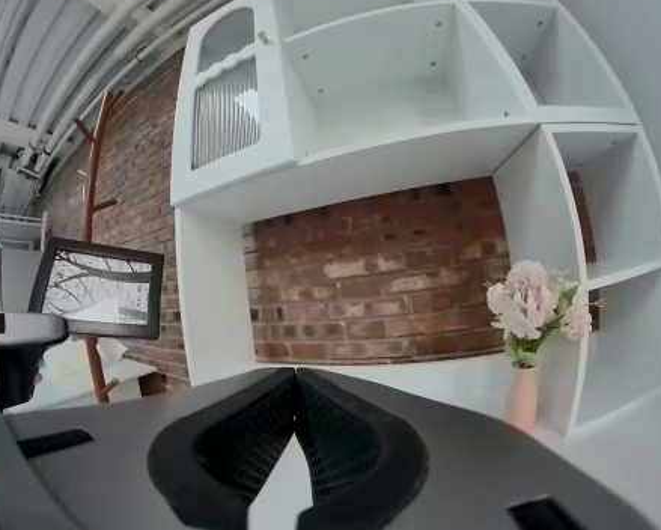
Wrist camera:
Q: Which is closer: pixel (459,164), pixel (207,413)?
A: pixel (207,413)
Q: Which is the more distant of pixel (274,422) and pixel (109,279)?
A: pixel (109,279)
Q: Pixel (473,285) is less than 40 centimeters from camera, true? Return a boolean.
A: false
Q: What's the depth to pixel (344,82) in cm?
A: about 51.6 centimeters
